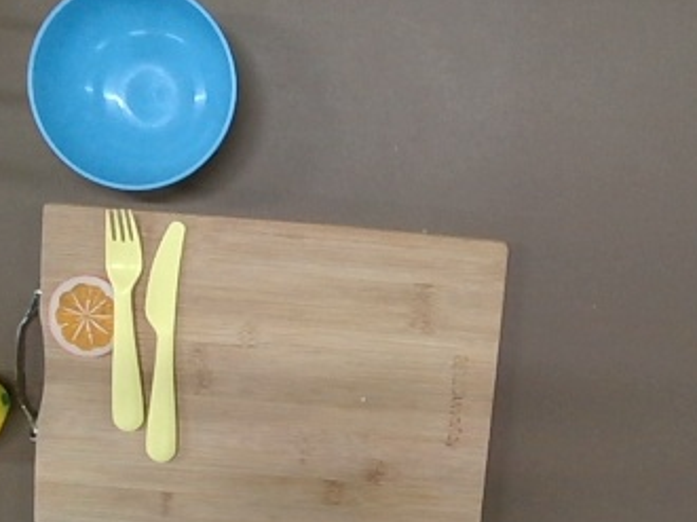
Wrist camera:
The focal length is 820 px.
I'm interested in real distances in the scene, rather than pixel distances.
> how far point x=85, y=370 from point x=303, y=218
0.191 m.
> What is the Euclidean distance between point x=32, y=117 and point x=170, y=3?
0.135 m.
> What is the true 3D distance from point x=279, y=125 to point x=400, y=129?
0.086 m.
